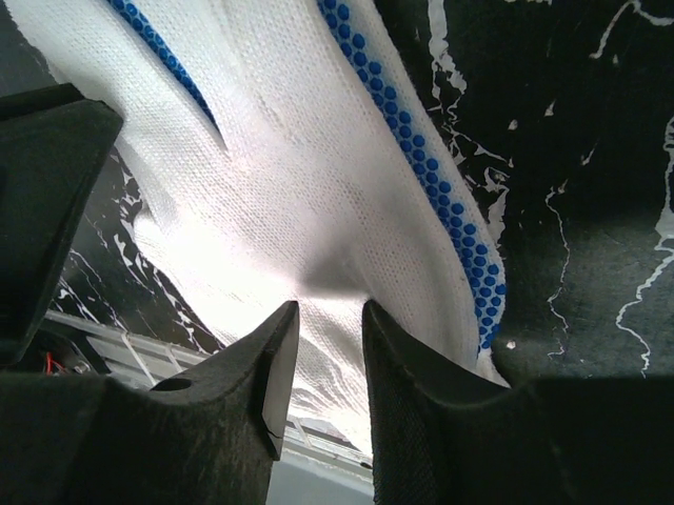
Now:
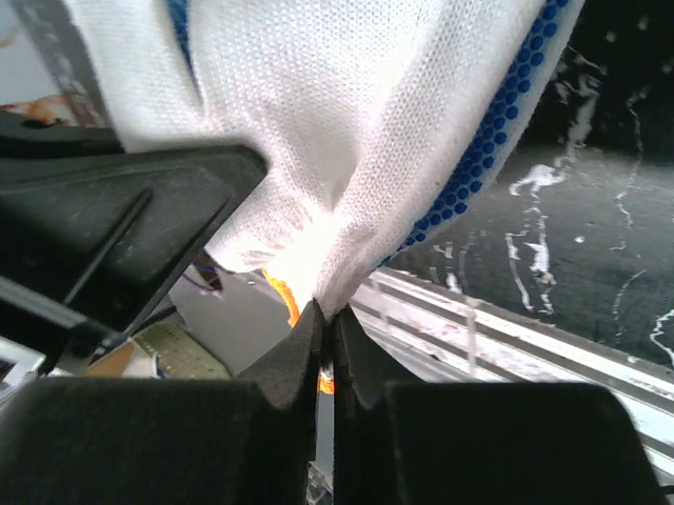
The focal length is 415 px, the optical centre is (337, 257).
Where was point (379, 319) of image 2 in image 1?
[294, 429]
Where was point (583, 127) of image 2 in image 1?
[497, 226]
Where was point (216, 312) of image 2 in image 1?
hidden
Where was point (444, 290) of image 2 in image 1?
hidden
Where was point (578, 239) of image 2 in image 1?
[509, 345]
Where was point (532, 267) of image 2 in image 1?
hidden
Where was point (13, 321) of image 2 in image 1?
out of view
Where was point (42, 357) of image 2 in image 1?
out of view
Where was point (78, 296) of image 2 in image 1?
out of view
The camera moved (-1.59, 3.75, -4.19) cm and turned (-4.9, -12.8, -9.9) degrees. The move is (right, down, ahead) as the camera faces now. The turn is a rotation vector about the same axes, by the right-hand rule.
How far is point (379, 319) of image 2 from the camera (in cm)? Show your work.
Match in image 1: (294, 429)
Lens distortion: small
Without the rotation = (294, 429) rotated by (4.9, 12.8, 9.9) degrees = (362, 386)
Disparity in y = 386 - 319 = 67 px
Pixels from centre = 386 - 257 = 129 px
Depth = (focal length * move down - pixels from centre * move ahead) / disparity = (415 * 3.75 - 129 * (-4.19)) / 67 = (1556.25 - (-540.51)) / 67 = 2096.76 / 67 = 31.3 cm
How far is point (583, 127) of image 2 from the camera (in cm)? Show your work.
Match in image 1: (497, 226)
Lens distortion: small
Without the rotation = (497, 226) rotated by (4.9, 12.8, 9.9) degrees = (624, 224)
Disparity in y = 224 - 127 = 97 px
Pixels from centre = 224 - 257 = -33 px
Depth = (focal length * move down - pixels from centre * move ahead) / disparity = (415 * 3.75 - (-33) * (-4.19)) / 97 = (1556.25 - 138.27) / 97 = 1417.98 / 97 = 14.6 cm
